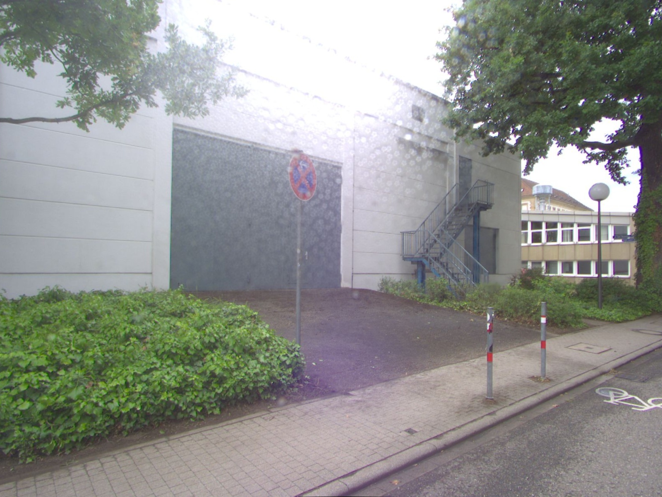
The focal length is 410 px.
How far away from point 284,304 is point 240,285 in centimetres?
270

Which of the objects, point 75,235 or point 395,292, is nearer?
point 75,235

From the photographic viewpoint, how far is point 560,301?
10.0m

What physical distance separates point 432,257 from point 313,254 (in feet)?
20.6

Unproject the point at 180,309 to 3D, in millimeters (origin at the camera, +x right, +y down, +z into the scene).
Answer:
(-2250, 876, 6120)

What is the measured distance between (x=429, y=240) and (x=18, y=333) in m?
15.2

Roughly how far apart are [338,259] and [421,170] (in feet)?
19.0

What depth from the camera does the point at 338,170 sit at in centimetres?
1438

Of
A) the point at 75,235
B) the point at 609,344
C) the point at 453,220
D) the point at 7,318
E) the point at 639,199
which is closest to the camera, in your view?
the point at 7,318

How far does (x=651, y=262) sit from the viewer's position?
13211 millimetres

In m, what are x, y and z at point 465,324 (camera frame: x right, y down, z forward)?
(3.07, 1.67, 9.17)

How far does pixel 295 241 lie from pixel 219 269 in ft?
8.76

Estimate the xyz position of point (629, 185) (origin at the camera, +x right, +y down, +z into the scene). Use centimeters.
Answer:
(1320, -266, 1761)

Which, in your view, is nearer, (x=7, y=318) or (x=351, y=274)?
(x=7, y=318)

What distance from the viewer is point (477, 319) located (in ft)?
32.5

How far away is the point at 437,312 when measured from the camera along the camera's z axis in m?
10.5

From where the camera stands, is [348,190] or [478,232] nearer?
[348,190]

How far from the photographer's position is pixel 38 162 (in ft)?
29.6

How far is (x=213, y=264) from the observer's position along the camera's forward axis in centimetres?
1143

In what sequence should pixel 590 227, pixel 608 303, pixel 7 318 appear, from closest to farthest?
pixel 7 318, pixel 608 303, pixel 590 227

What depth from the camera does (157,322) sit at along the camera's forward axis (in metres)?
5.04

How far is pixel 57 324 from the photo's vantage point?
448cm

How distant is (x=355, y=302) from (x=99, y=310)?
6.89 m
